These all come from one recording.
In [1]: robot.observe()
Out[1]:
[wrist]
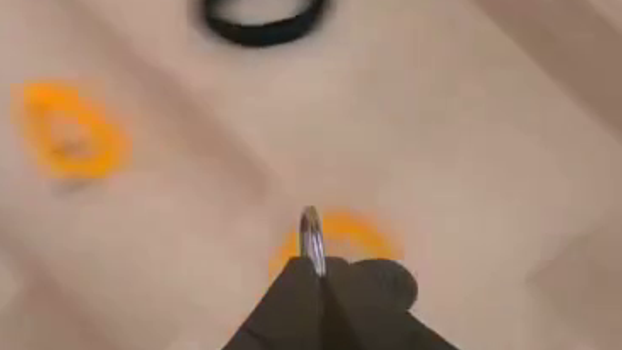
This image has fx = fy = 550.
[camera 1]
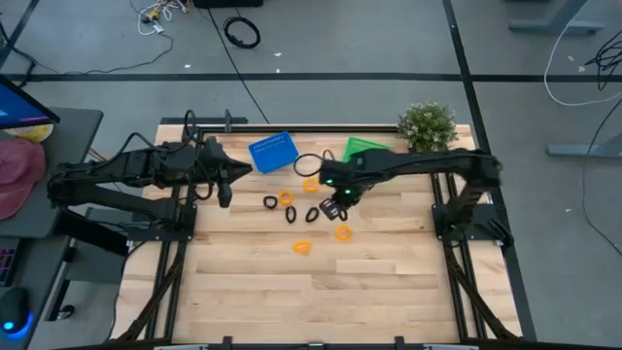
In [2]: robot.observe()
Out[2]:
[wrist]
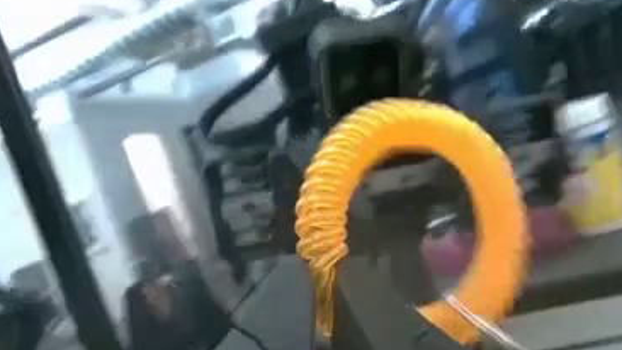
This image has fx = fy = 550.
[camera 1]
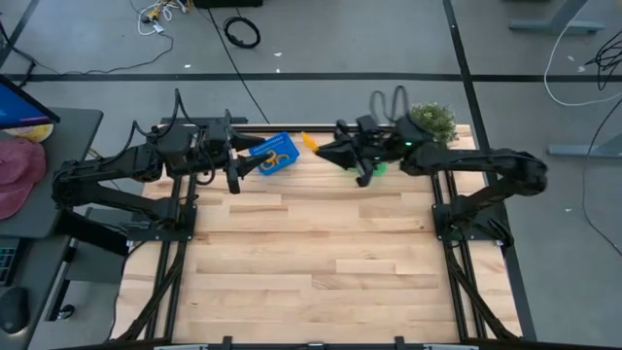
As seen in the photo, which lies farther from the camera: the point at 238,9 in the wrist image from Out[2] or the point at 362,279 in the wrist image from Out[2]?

The point at 238,9 in the wrist image from Out[2] is the more distant one.

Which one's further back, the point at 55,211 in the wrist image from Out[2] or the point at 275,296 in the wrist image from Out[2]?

The point at 55,211 in the wrist image from Out[2] is deeper.

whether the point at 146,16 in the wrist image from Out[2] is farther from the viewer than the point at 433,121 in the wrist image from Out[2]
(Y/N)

Y

